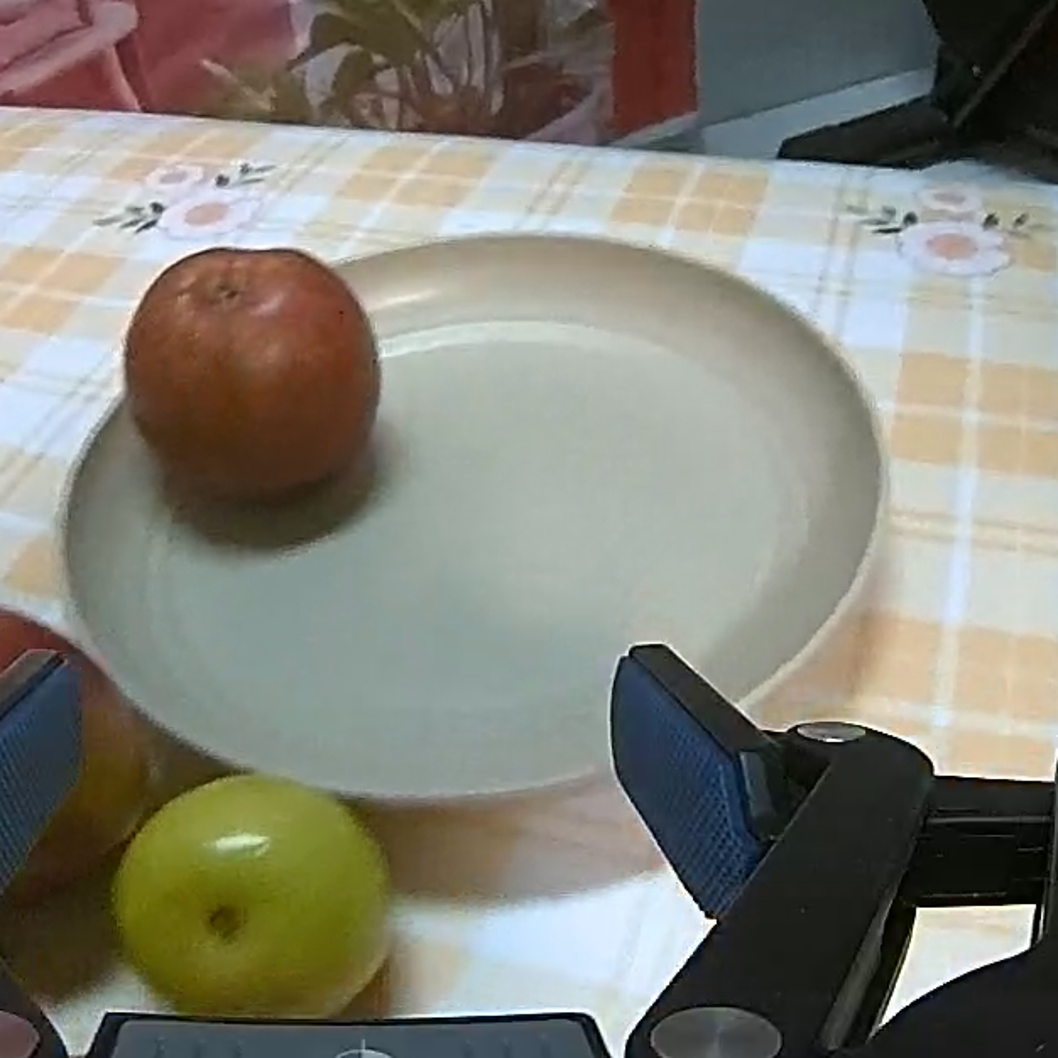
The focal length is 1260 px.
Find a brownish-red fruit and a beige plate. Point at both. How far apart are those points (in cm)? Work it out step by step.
Brownish-red fruit: pixel (250, 357), depth ≈ 29.7 cm
Beige plate: pixel (617, 448), depth ≈ 32.1 cm
Difference across the image ≈ 9.5 cm
Depth difference = 32.1 − 29.7 = 2.4 cm
Distance = √(difference across the image² + depth difference²) = √(9.5² + 2.4²) = 9.8 cm
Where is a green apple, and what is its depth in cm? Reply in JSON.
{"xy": [250, 891], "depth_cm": 19.4}
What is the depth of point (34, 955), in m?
0.231
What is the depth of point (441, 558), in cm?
30.1
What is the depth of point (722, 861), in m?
0.102
